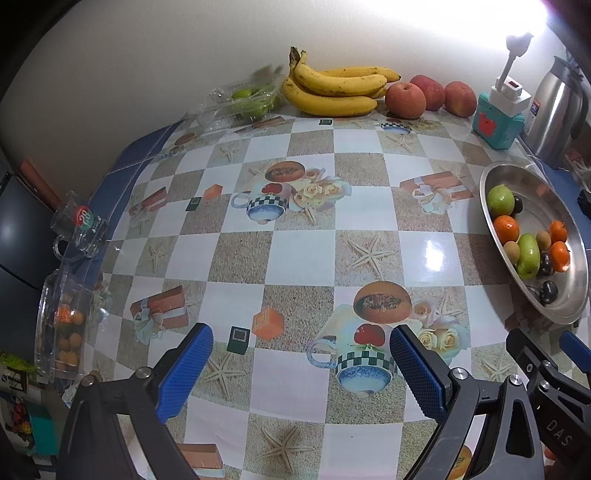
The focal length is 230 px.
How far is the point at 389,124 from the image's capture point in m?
0.301

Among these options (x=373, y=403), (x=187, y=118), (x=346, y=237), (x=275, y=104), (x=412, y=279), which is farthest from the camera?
(x=187, y=118)

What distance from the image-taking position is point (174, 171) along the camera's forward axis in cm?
33.5

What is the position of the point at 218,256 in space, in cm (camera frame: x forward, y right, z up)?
(24.3, -9.1, 0.4)

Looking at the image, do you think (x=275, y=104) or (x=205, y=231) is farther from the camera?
(x=275, y=104)

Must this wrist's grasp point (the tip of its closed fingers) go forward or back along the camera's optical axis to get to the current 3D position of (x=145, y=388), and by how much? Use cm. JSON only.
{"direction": "back", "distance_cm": 7.5}

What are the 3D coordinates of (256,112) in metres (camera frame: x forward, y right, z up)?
(0.345, -0.078, 0.270)

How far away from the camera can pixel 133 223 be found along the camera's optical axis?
12.05 inches

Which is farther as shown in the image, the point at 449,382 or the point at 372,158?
the point at 372,158

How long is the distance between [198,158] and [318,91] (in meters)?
0.236

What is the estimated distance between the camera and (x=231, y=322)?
206mm

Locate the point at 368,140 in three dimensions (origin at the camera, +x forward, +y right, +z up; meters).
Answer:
(0.285, 0.099, 0.173)

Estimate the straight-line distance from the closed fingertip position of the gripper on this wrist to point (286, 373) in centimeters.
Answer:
7.8

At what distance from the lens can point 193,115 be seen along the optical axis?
349 millimetres

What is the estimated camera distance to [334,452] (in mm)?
138

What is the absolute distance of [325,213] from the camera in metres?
0.244

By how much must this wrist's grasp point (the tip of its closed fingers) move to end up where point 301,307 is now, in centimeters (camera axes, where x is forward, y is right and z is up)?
(7.1, 0.2, -0.7)

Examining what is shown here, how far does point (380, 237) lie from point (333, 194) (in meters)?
0.076

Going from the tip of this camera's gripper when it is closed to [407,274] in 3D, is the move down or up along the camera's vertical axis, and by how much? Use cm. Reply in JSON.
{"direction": "up", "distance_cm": 2.1}

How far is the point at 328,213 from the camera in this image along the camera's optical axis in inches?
9.59

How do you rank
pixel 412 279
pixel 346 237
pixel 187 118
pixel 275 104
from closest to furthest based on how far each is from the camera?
pixel 412 279, pixel 346 237, pixel 275 104, pixel 187 118

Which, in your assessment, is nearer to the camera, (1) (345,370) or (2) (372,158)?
(1) (345,370)

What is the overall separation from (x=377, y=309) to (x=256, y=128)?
34.7cm

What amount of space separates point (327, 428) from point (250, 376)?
3.23 inches

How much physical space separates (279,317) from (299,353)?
0.125 ft

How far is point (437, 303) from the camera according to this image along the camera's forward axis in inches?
7.07

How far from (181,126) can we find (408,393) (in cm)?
66.2
